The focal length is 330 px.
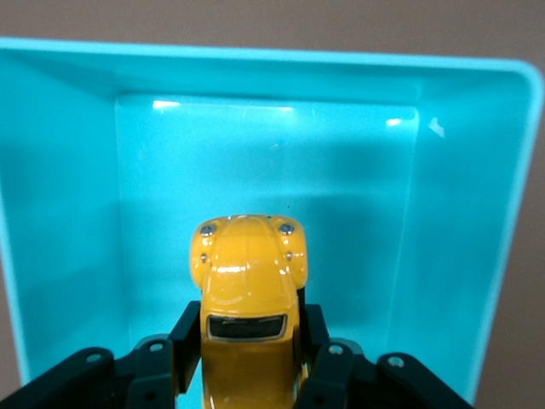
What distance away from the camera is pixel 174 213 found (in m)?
0.26

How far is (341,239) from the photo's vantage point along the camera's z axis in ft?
0.85

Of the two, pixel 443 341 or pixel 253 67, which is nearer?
pixel 253 67

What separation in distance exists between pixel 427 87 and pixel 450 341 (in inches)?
5.76

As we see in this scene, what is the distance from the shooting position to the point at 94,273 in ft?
0.76

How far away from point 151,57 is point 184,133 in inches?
4.08

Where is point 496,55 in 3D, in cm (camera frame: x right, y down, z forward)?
(15.3, -10.5, 22.5)

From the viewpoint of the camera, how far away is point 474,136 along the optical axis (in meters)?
0.18

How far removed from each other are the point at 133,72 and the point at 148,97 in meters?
0.06

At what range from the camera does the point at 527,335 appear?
275 millimetres

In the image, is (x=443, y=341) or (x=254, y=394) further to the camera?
(x=443, y=341)

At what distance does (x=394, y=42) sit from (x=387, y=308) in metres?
0.20

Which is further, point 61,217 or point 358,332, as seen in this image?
point 358,332

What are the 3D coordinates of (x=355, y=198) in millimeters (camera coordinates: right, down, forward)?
(61, -8, 250)

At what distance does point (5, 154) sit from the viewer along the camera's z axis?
15.4cm

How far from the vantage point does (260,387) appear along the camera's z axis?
0.395 ft

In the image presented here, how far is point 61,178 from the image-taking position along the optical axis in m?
0.19

